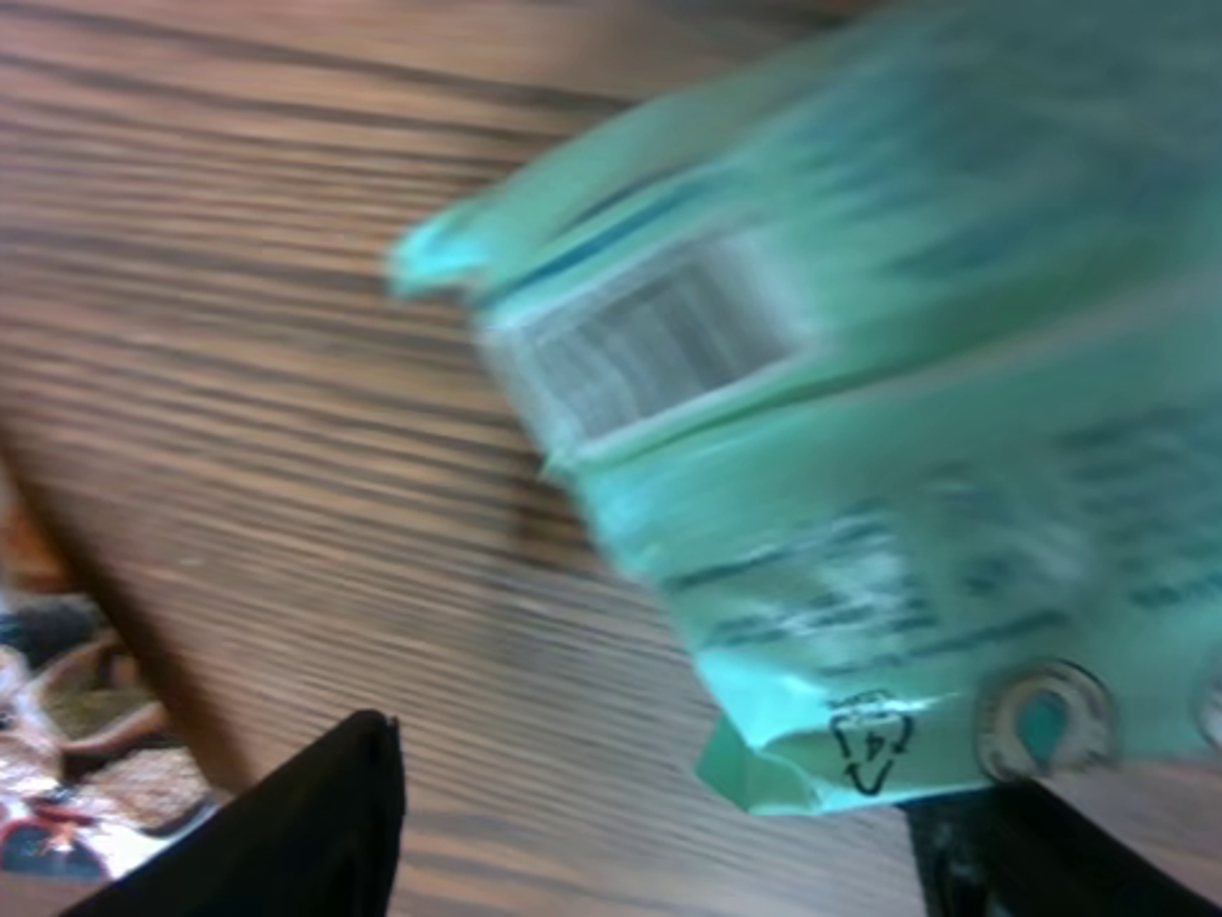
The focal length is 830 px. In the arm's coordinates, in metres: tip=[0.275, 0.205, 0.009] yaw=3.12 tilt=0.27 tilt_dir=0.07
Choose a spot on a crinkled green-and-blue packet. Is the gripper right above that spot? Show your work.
Crinkled green-and-blue packet: pixel (978, 314)
Spot straight below the gripper: (696, 662)
Gap right in the picture ≈ 0.026 m
Gap up in the picture ≈ 0.053 m
Picture right, in the arm's axes = (cos(yaw), sin(yaw)) = (cos(3.12), sin(3.12)) = (-1.000, 0.022)
Picture up, in the arm's axes = (-sin(yaw), cos(yaw)) = (-0.022, -1.000)
Move = gap right * picture right + gap up * picture up = 0.026 * (-1.000, 0.022) + 0.053 * (-0.022, -1.000) = (-0.027, -0.052) m
New position = tip + move = (0.275, 0.205) + (-0.027, -0.052) = (0.248, 0.153) m
Distance to move = sqrt((-0.027)^2 + (-0.052)^2) = 0.059 m
Lined up (within 0.02 m)? 0.059 >= 0.02, so no
